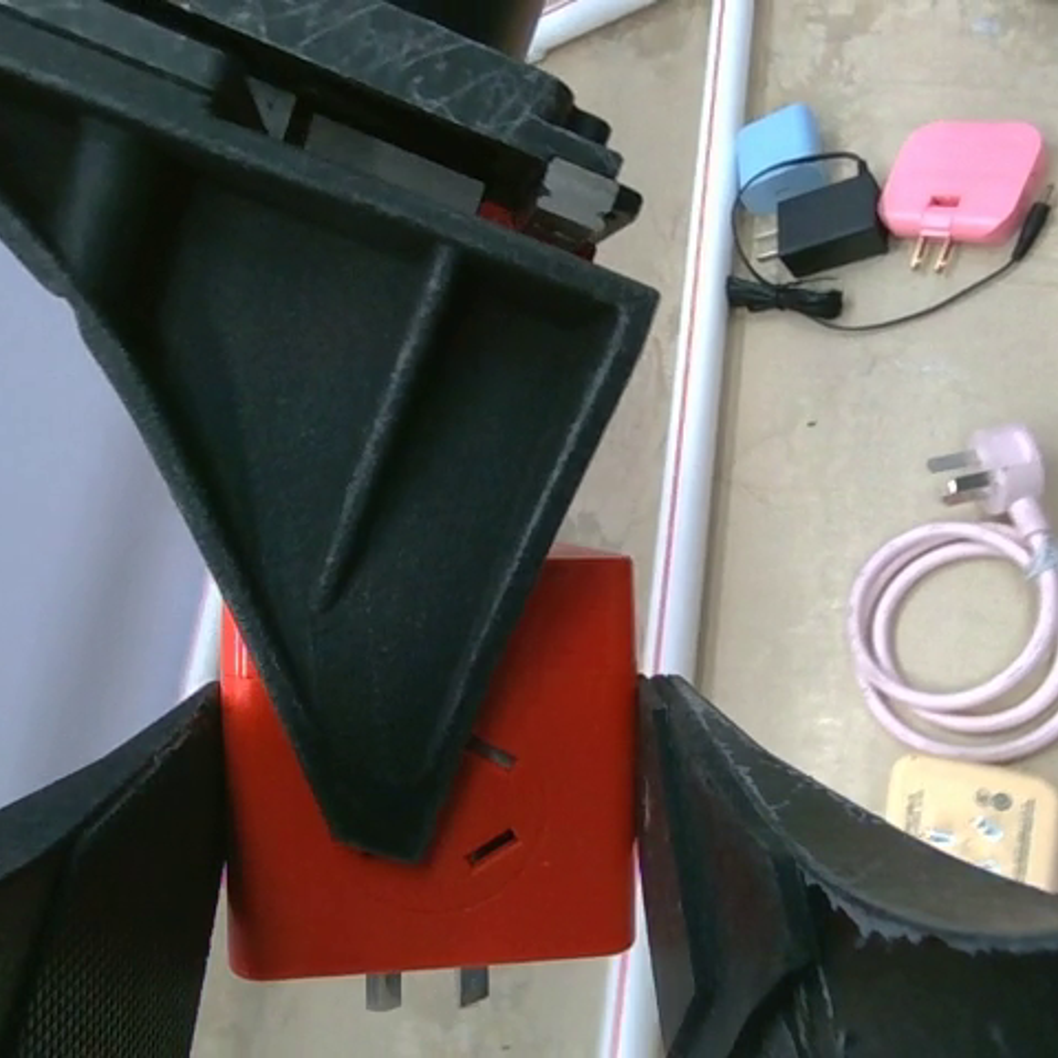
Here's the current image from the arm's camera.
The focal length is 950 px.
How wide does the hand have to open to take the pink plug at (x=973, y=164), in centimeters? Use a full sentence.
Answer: For the pink plug at (x=973, y=164), the width is 6.7 cm.
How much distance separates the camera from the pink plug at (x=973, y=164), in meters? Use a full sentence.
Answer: The pink plug at (x=973, y=164) sits 0.442 m from the camera.
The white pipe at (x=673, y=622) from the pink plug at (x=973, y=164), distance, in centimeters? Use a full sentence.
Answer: In the real scene, the white pipe at (x=673, y=622) and the pink plug at (x=973, y=164) are separated by 25.8 cm, point to point.
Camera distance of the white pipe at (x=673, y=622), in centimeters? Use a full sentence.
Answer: The estimated depth of the white pipe at (x=673, y=622) from the camera is 45.7 cm.
